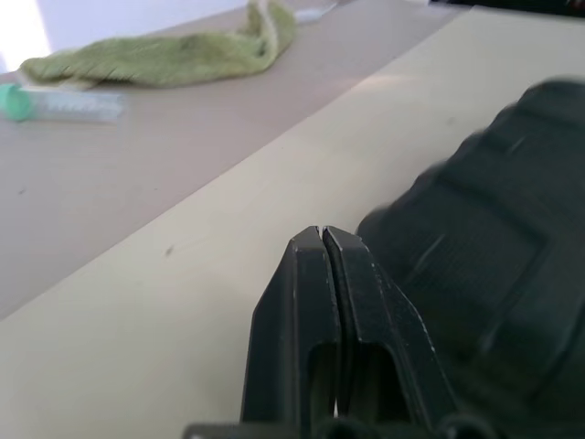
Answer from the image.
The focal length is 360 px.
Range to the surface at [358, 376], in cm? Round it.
6cm
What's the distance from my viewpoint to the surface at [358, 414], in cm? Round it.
6cm
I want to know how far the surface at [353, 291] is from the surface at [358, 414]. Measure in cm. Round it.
2cm
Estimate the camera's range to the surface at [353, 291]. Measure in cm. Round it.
7cm
